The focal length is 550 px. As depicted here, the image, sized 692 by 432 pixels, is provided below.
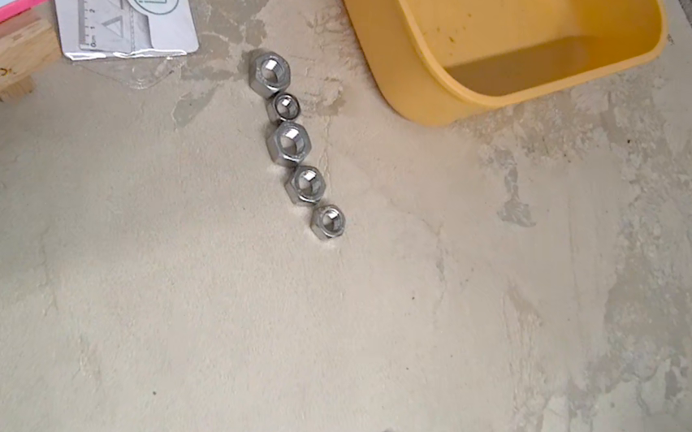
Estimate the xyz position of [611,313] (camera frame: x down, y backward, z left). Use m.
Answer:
(0.064, -0.431, -0.188)

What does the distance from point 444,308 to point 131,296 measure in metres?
0.193

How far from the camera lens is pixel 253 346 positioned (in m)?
0.294

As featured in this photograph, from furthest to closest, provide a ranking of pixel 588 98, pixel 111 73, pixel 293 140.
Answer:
pixel 588 98
pixel 293 140
pixel 111 73

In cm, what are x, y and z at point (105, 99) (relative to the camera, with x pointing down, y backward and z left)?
(-6.0, -28.2, 13.3)

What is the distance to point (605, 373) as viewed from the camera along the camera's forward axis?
413 millimetres

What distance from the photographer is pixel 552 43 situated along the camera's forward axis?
0.466 m

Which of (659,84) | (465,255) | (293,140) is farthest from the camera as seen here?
(659,84)

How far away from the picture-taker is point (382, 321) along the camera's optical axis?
337 mm

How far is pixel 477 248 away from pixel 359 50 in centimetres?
14.9

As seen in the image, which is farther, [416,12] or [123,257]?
[416,12]

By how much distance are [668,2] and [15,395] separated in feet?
2.086

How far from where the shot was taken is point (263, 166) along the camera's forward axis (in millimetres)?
321

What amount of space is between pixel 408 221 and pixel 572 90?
20.5cm

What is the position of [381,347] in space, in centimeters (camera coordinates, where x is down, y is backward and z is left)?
(7.2, -33.2, -1.8)

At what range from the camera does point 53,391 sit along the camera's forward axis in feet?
0.795

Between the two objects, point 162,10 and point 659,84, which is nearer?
point 162,10

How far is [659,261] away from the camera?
46.9 cm

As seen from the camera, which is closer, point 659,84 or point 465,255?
point 465,255

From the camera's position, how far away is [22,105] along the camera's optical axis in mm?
260

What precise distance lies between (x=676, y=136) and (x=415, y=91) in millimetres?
299

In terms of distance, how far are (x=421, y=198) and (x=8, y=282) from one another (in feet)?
0.817

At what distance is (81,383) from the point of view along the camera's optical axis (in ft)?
0.817
